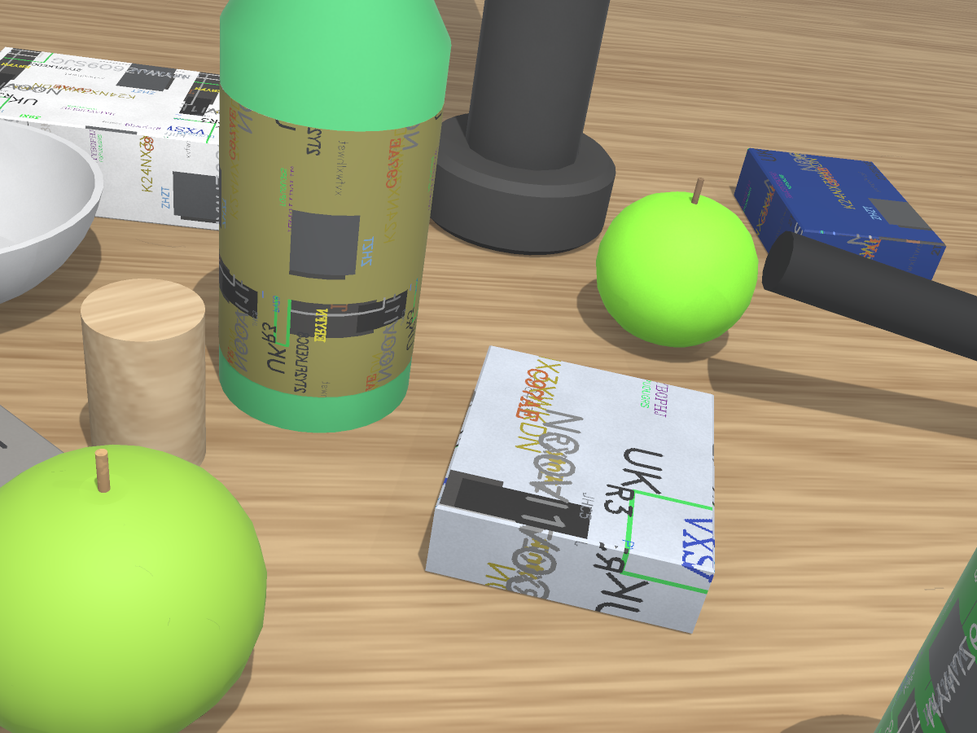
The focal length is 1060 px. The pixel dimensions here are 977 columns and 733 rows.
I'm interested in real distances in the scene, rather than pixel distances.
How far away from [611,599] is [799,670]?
0.057 metres

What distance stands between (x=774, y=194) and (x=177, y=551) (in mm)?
379

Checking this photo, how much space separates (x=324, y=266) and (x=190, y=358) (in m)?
0.048

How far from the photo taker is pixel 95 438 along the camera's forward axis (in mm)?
318

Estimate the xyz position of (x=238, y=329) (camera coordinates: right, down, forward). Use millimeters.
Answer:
(-81, -12, 342)

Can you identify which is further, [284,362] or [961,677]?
[284,362]

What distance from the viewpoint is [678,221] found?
401mm

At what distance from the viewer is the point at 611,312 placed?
1.392 feet

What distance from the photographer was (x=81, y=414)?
1.133 ft

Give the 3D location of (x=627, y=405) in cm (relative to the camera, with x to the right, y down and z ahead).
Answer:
(4.6, 1.3, 34.9)

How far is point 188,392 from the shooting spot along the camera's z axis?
0.312 meters

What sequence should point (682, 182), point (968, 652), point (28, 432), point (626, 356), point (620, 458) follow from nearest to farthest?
point (968, 652), point (28, 432), point (620, 458), point (626, 356), point (682, 182)

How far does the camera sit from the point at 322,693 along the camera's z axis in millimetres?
270

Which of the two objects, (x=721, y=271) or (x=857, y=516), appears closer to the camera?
(x=857, y=516)

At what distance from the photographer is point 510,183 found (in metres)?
0.461

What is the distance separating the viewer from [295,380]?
343mm

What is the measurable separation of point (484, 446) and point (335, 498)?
5.1cm
